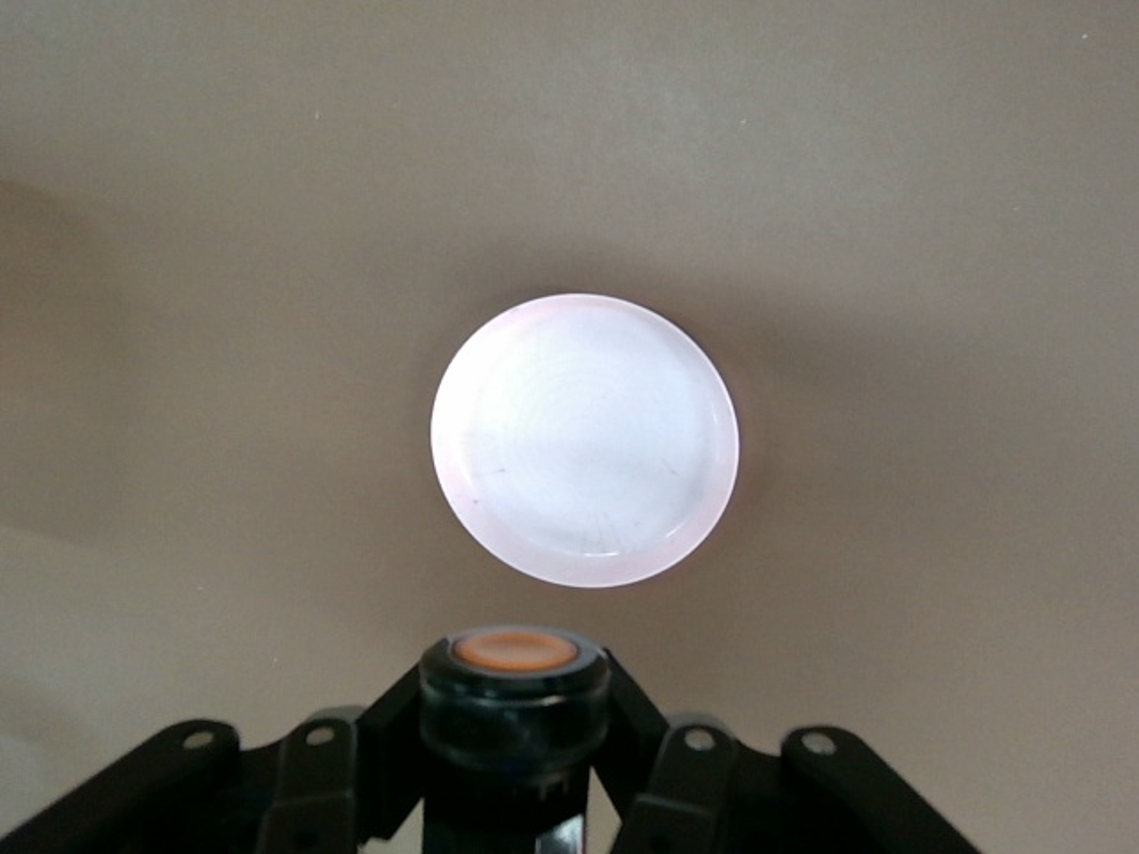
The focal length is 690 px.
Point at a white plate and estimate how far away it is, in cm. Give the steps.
Location: (588, 436)
Endpoints: (476, 332), (693, 549)
Size in the image = sqrt((693 - 476)**2 + (549 - 332)**2) = 307 px
Real size ~ 18.7 cm
Distance from the camera = focal length * real size / size in the image = 690 * 18.7 / 307 = 42.0 cm
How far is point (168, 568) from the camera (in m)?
0.516
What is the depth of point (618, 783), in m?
0.110
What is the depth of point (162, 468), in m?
0.489
